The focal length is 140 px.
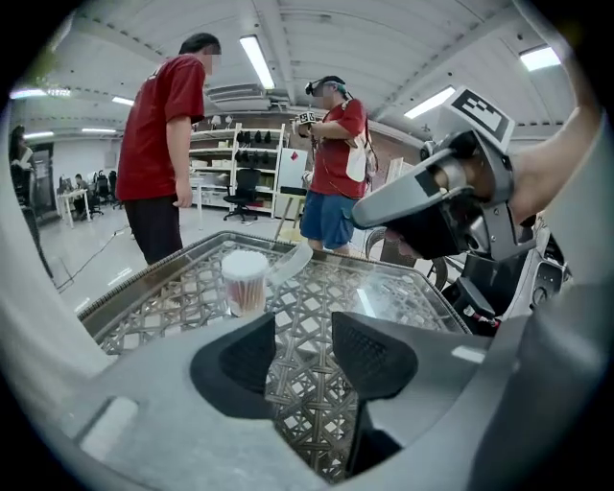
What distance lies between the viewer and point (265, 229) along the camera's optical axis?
244.8 cm

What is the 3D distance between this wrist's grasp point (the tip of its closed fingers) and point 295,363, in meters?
0.100

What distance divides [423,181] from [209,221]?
9.820 ft

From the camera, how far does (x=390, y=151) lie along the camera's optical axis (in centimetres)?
302.8

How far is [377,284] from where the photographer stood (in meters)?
0.312

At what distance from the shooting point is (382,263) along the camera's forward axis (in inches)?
15.01

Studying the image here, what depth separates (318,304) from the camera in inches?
9.44

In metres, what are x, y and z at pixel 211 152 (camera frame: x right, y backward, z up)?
(-2.332, -2.855, 2.241)

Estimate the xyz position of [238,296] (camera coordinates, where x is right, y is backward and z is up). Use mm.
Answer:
(-83, -163, -66)

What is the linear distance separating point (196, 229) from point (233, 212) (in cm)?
100.2

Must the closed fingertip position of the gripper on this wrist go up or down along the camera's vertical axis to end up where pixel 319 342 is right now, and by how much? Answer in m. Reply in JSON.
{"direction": "down", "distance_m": 0.084}

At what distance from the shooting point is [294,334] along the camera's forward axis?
18.2 centimetres

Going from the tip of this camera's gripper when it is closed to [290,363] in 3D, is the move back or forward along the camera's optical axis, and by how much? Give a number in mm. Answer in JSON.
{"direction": "forward", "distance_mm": 33}

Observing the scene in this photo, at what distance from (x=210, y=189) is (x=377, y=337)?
392.8 centimetres

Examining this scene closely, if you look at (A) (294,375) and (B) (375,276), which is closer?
(A) (294,375)

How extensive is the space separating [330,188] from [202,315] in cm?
84.9

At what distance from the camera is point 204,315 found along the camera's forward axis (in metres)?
0.176

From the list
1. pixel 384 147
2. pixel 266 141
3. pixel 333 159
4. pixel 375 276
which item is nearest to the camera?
pixel 375 276

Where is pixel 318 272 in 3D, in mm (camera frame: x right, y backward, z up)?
(28, -325, -68)

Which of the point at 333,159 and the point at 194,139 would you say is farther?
the point at 194,139

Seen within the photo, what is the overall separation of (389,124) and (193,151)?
4876 mm

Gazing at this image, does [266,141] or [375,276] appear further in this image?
[266,141]

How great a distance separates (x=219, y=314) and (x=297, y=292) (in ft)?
0.452

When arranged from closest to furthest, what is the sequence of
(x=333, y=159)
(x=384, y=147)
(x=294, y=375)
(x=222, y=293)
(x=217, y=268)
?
(x=294, y=375)
(x=222, y=293)
(x=217, y=268)
(x=333, y=159)
(x=384, y=147)

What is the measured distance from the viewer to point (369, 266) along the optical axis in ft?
1.223

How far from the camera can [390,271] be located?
36.1cm

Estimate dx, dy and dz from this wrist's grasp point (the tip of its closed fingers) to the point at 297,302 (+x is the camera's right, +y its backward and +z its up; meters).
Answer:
(-0.022, -0.128, -0.049)
